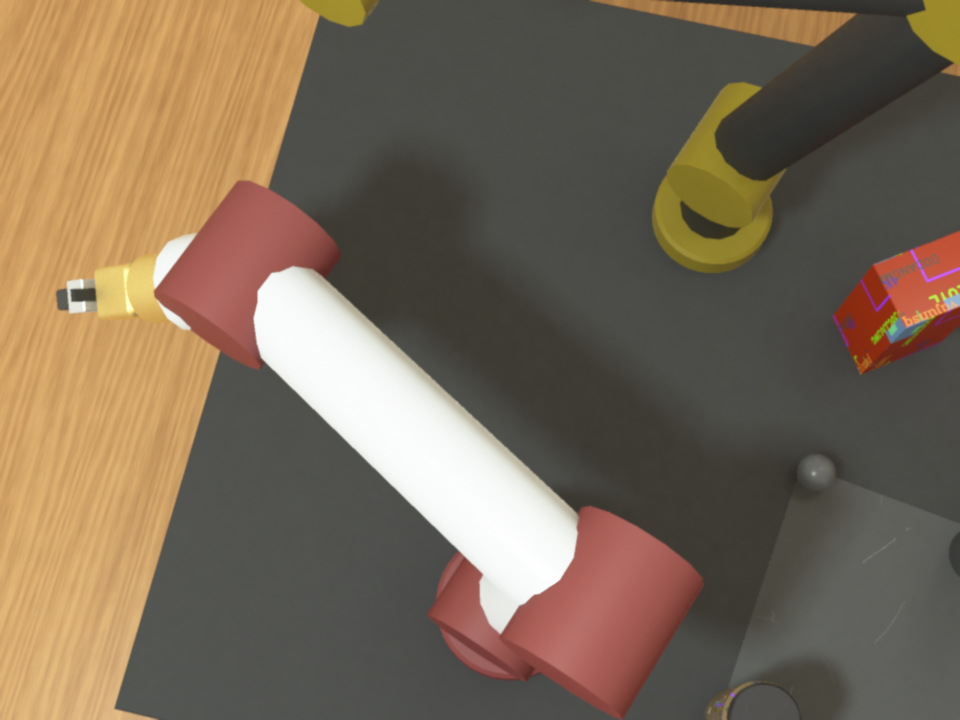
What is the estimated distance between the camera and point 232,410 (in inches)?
56.12

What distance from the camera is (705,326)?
1452 millimetres

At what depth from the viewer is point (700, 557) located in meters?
1.38

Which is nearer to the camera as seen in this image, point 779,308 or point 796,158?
point 796,158

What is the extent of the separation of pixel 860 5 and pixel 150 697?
903 mm

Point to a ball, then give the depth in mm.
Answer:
(816, 472), 1371 mm

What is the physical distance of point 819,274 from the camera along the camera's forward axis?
1.47 meters

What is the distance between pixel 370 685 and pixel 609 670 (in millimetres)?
425

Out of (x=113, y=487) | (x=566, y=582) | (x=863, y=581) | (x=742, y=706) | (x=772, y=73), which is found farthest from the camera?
(x=113, y=487)

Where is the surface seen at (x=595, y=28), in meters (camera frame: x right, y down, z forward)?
(0.128, -0.368, 1.550)

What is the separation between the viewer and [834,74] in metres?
1.07

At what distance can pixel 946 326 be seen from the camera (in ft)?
4.48

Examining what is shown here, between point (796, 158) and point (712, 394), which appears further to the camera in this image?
point (712, 394)

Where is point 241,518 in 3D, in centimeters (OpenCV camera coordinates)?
(-23.8, 15.8, 139.4)

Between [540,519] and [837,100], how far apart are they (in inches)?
15.67

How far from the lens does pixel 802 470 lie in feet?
4.53

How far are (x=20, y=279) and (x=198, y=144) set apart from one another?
1.200 feet

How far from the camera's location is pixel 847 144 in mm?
1511
